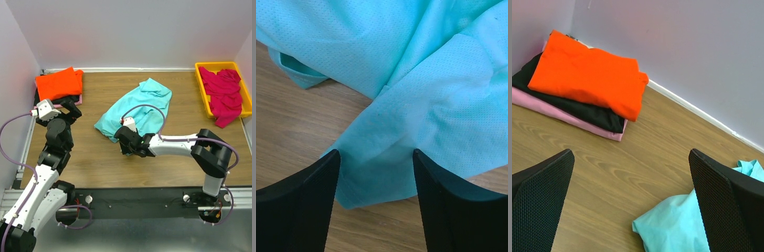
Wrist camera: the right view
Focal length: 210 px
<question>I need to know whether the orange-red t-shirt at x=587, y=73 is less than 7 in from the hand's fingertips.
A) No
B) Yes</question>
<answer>A) No</answer>
